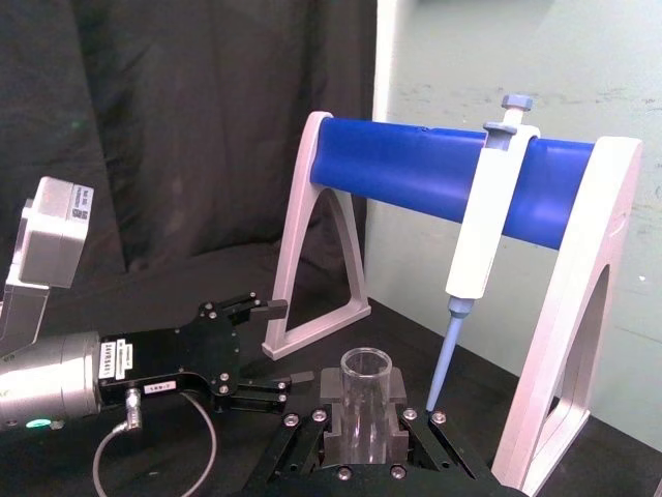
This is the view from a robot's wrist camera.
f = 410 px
- How far from the camera would you say pixel (176, 445) is? Answer in cm. Just the number.
= 37.6
- For my depth test, please say which of pixel (94, 299) and pixel (47, 185) is the farther object.
= pixel (94, 299)
- closest to cam between pixel (151, 259) and pixel (193, 34)?
= pixel (193, 34)
